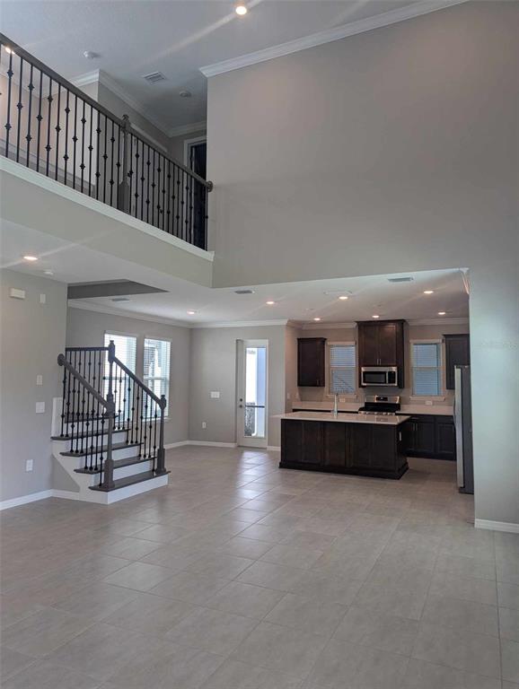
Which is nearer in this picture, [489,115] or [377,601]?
[377,601]

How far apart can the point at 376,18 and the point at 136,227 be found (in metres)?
3.78

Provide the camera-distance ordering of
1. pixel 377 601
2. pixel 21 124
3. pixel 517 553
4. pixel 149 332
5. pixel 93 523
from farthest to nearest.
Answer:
pixel 149 332, pixel 21 124, pixel 93 523, pixel 517 553, pixel 377 601

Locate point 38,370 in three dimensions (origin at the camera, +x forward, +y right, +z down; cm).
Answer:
(576, -272, 31)

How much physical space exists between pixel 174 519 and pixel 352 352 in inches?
243

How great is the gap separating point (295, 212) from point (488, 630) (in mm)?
4573

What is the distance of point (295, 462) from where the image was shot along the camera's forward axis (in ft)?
24.8

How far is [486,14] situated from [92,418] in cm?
635

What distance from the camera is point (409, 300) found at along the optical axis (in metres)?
7.06

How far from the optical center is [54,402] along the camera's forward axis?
596 cm

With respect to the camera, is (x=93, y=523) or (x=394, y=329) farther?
(x=394, y=329)

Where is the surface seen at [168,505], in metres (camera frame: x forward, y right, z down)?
(5.45, -1.06, 1.88)

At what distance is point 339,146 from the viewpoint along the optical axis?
5.61 metres

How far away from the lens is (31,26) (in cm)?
567

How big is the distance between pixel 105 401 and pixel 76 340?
2134 mm

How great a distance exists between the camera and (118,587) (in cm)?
334

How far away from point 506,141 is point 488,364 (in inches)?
91.4

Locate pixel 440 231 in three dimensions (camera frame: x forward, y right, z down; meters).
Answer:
(5.08, 1.96, -1.22)

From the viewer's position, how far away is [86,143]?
6637mm

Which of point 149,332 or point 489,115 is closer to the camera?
point 489,115

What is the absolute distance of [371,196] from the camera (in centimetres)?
541

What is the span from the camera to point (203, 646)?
2605 millimetres

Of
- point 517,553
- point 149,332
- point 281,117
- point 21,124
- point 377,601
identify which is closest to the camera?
point 377,601
